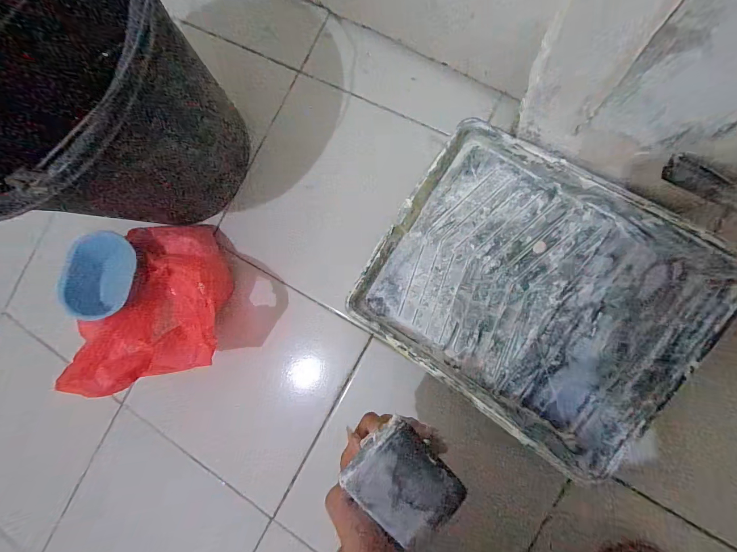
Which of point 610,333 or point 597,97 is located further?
point 610,333

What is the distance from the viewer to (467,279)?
1.363 ft

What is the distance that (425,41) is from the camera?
0.48 meters

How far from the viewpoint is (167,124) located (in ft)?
1.31

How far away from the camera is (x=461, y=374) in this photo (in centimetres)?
41.3

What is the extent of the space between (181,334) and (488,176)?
45.5 cm

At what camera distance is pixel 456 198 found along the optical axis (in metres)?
0.42

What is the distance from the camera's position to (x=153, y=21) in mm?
381

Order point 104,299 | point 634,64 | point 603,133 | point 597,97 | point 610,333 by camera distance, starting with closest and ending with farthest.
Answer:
point 634,64 → point 597,97 → point 603,133 → point 610,333 → point 104,299

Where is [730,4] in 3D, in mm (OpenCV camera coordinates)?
(190, -142, 176)

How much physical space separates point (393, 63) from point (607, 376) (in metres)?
0.51

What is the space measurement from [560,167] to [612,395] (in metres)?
0.27

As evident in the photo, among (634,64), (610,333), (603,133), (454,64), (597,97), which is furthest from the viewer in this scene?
(454,64)

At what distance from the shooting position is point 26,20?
406mm

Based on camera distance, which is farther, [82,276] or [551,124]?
[82,276]

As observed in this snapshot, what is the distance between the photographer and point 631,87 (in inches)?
9.99

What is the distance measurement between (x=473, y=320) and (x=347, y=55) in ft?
1.42

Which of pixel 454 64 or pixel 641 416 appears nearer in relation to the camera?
pixel 641 416

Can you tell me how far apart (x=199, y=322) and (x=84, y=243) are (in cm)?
20.3

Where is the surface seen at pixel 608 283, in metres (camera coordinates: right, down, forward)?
(0.285, 0.010, 0.397)

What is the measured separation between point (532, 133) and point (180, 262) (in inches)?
18.81

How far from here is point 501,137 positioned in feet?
1.28

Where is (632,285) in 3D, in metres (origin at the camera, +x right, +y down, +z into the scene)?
(0.310, 0.012, 0.393)
